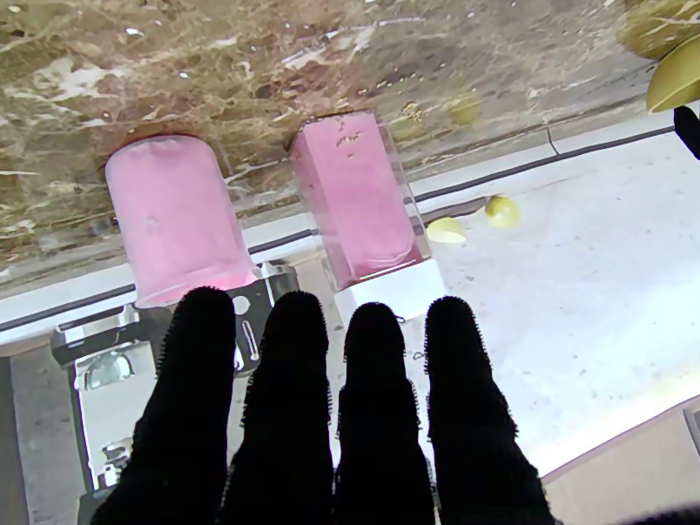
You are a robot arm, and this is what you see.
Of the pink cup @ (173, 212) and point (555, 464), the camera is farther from point (555, 464).
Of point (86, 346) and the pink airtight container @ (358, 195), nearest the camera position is the pink airtight container @ (358, 195).
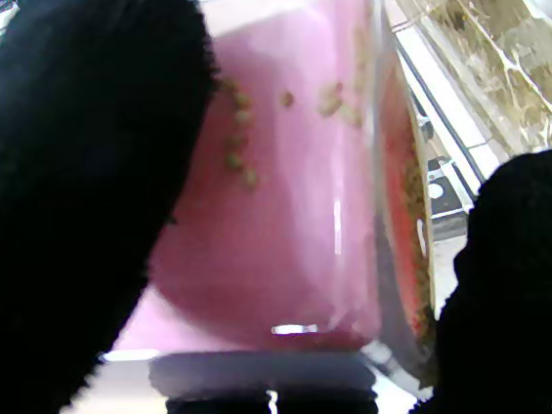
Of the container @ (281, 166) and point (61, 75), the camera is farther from the container @ (281, 166).
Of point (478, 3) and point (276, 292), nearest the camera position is point (276, 292).
